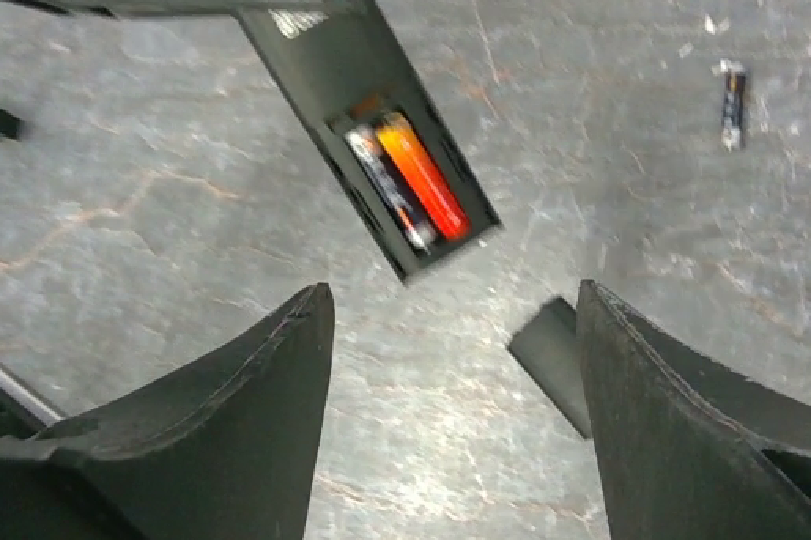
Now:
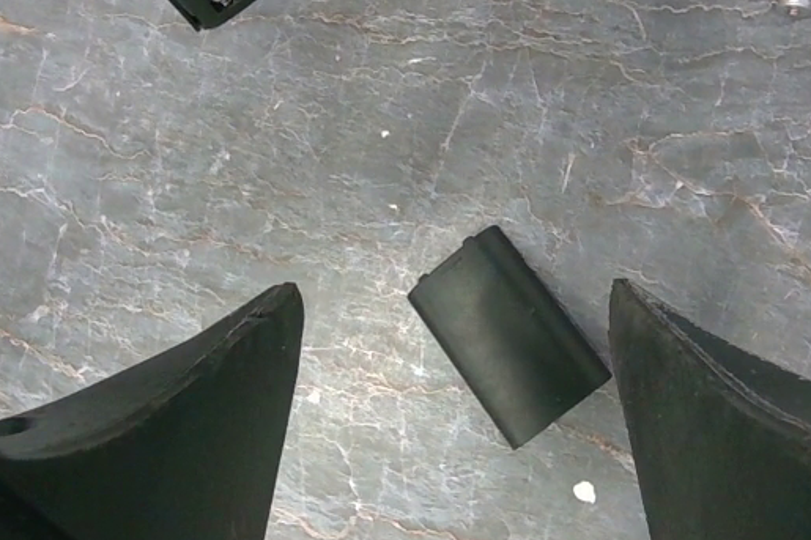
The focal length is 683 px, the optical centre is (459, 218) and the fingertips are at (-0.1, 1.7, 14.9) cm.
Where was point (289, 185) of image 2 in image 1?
[421, 282]
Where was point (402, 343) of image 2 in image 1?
[505, 379]
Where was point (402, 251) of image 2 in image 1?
[500, 318]
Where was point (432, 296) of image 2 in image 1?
[521, 344]
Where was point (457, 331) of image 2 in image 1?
[540, 365]
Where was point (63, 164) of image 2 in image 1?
[264, 281]
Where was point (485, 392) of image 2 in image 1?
[562, 404]
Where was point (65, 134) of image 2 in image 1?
[265, 261]
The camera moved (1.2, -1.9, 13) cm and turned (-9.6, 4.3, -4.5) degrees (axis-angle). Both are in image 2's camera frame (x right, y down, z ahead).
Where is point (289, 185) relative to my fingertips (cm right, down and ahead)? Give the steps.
In image 1: (421, 282)
Lens distortion: small
With the camera's turn undone = (421, 282) rotated by (9.6, -4.3, 4.5) degrees = (369, 162)
Shift in x = 369 - 289 = 80 px
Pixels from centre = 369 - 459 = -90 px
Depth = (focal length * move right - pixels from centre * move ahead) / shift = (683 * 1.2 - (-90) * 13) / 80 = (819.6 - (-1170)) / 80 = 1989.6 / 80 = 24.9 cm
Right of the camera = (x - centre x) * depth / focal length = (289 - 459) * 24.9 / 683 = -6.2 cm
Down from the camera = (y - centre y) * depth / focal length = (185 - 218) * 24.9 / 683 = -1.2 cm
Offset = (right, down, depth) - fingertips = (-6.2, -1.2, 24.9) - (-0.1, 1.7, 14.9) = (-6.1, -2.9, 10.0) cm
Would closing now pinch that exact spot? no
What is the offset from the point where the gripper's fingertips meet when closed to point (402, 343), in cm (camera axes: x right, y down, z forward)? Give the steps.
In image 1: (505, 379)
Lens distortion: small
With the camera's turn undone = (505, 379) rotated by (9.6, -4.3, 4.5) degrees = (445, 263)
Shift in y = 263 - 343 = -80 px
Pixels from centre = 263 - 218 = 45 px
Depth = (focal length * move down - pixels from centre * move ahead) / shift = (683 * (-1.9) - 45 * 13) / (-80) = (-1297.7 - 585) / (-80) = -1882.7 / (-80) = 23.5 cm
Right of the camera = (x - centre x) * depth / focal length = (402 - 459) * 23.5 / 683 = -2.0 cm
Down from the camera = (y - centre y) * depth / focal length = (343 - 218) * 23.5 / 683 = 4.3 cm
Offset = (right, down, depth) - fingertips = (-2.0, 4.3, 23.5) - (-0.1, 1.7, 14.9) = (-1.9, 2.6, 8.6) cm
Would closing now pinch that exact spot? no
